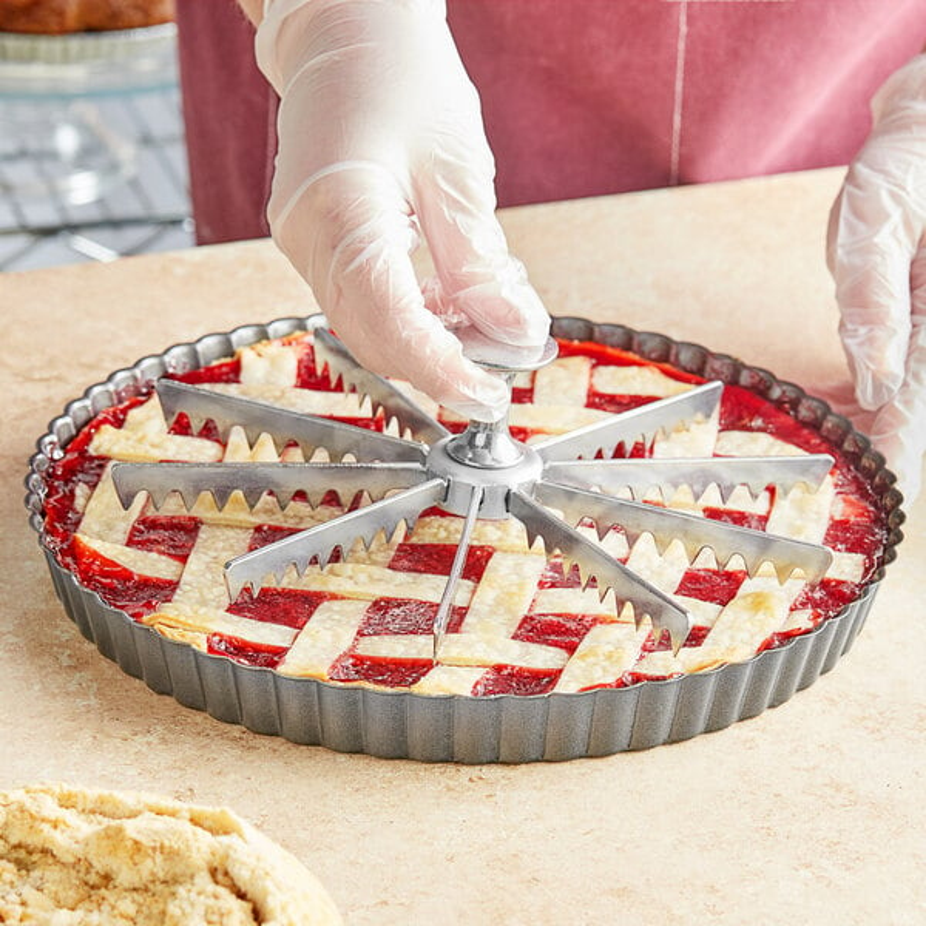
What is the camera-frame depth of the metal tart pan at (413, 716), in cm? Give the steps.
Edges: (27, 524), (904, 524)
Physical size parallel to the image plane ~ 27.1 cm
Size in pixels = 904 - 27 = 877 px
Focal length ~ 3140 px
Depth = focal length * physical size / size in pixels = 3140 * 27.1 / 877 = 97.0 cm
